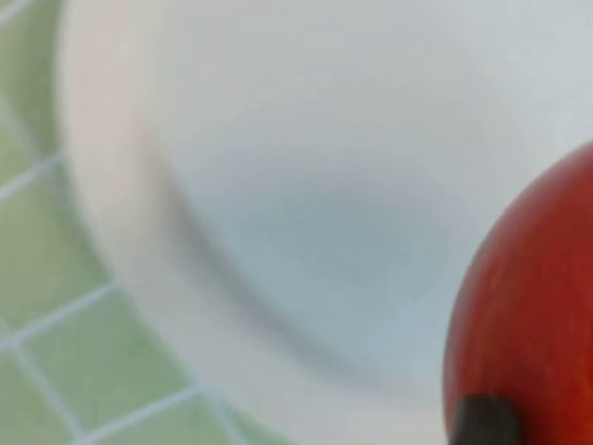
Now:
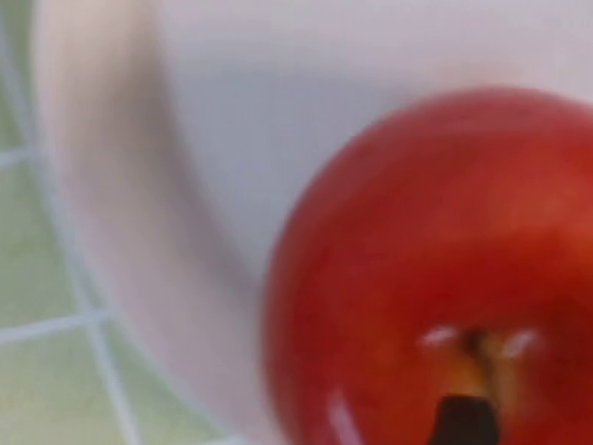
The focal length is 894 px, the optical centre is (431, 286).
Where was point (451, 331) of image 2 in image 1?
moved
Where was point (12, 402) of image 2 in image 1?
out of view
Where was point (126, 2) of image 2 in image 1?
[155, 146]
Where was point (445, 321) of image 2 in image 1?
moved
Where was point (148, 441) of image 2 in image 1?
out of view
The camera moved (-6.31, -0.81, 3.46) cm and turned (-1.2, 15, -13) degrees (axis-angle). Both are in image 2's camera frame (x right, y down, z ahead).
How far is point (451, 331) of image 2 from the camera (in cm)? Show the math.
In image 1: it moved, so can't triangulate
Estimated depth ≈ 15.0 cm
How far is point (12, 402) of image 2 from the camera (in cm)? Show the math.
In image 1: out of view, so can't triangulate
Estimated depth ≈ 22.6 cm
